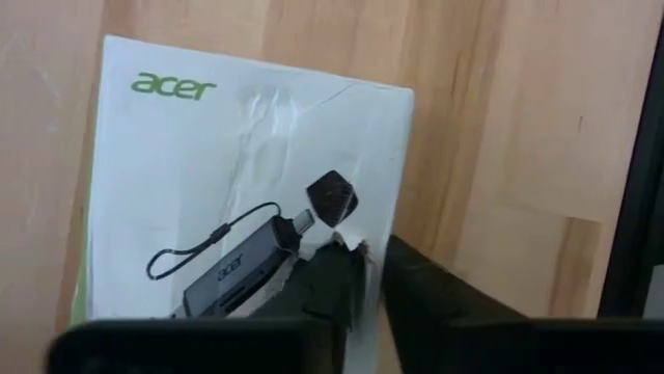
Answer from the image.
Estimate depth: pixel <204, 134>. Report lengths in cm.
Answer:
10.4 centimeters.
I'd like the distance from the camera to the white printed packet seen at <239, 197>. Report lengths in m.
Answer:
0.105 meters.
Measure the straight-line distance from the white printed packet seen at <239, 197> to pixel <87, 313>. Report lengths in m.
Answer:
0.062 meters.
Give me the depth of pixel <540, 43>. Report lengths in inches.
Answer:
6.2 inches.
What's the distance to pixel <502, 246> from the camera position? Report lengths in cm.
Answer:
15.7 centimeters.
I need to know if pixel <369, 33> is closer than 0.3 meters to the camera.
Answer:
Yep.
